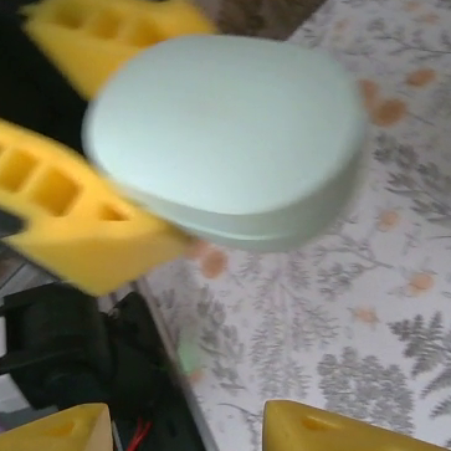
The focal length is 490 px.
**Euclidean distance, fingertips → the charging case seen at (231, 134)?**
5.6 cm

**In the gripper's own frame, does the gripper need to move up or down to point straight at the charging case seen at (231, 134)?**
up

